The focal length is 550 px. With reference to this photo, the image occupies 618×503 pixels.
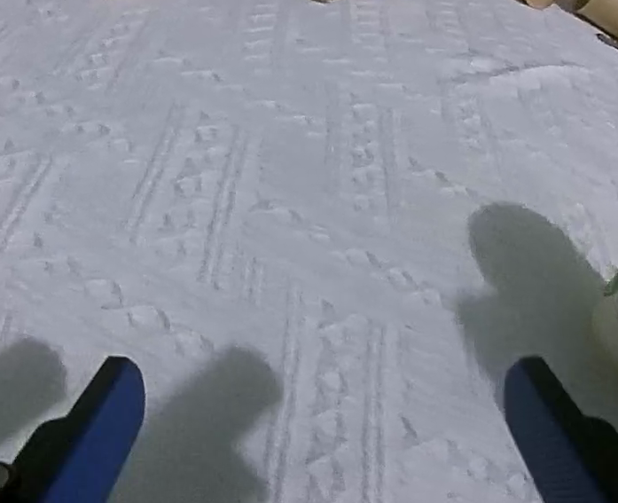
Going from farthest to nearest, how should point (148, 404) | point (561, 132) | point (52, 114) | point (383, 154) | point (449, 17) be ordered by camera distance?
1. point (449, 17)
2. point (561, 132)
3. point (383, 154)
4. point (52, 114)
5. point (148, 404)

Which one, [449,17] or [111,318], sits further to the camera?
[449,17]

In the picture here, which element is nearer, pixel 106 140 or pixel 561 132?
pixel 106 140

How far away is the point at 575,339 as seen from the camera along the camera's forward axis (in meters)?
0.23

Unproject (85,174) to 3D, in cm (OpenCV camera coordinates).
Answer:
(-9.1, -3.0, 20.6)

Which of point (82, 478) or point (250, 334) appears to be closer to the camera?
point (82, 478)

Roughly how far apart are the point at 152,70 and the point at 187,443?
18.8cm

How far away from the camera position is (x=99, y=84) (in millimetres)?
241

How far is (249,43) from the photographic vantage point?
0.991 feet

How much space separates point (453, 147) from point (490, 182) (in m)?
0.03

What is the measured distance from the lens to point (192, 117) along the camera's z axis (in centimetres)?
24.6

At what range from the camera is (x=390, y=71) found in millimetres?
327

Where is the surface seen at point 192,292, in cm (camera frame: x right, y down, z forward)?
(-4.1, 1.5, 19.0)

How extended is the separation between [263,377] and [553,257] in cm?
17.0

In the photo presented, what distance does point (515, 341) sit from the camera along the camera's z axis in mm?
221

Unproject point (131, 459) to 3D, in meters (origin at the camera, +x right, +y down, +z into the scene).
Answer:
(-0.052, 0.062, 0.147)

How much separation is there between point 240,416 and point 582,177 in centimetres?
27.3

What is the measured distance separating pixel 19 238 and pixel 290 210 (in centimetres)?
11.0

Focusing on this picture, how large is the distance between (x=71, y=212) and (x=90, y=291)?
3.6 cm

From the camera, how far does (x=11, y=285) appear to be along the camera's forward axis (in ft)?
0.55

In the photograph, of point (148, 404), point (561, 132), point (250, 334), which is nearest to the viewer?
point (148, 404)

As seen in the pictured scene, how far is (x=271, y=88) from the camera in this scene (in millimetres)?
279

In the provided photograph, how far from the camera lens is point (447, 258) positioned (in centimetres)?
24.0
